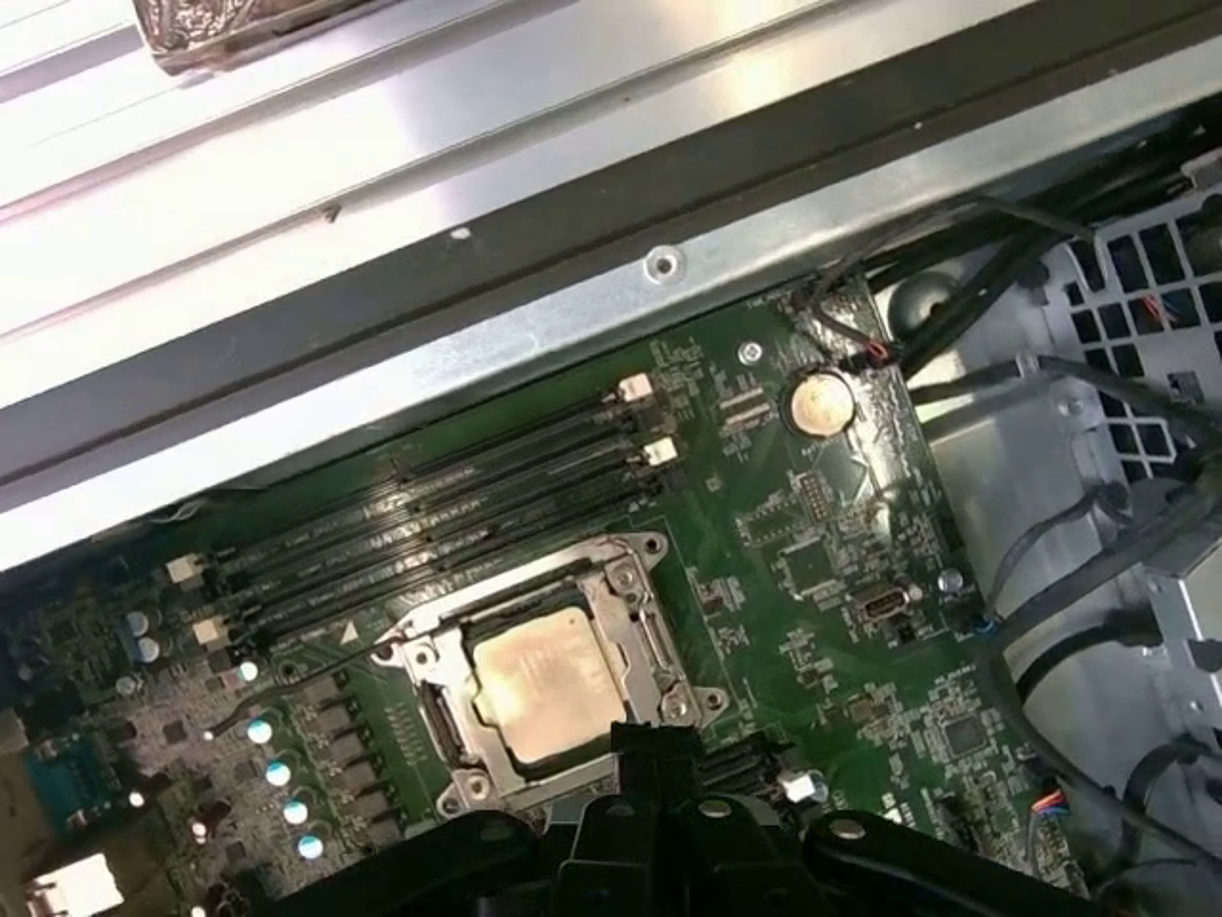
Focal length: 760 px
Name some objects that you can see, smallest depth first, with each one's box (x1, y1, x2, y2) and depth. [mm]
black cable: [909, 355, 1222, 451], 214 mm
black RAM slot: [407, 394, 617, 478], 243 mm
metal CPU socket: [380, 533, 726, 816], 243 mm
black RAM slot: [216, 480, 399, 571], 245 mm
black RAM slot: [254, 480, 661, 648], 247 mm
black cable: [202, 634, 407, 741], 248 mm
black cable: [1104, 736, 1212, 877], 249 mm
green motherboard: [0, 285, 1039, 915], 250 mm
black cable: [1016, 609, 1163, 705], 265 mm

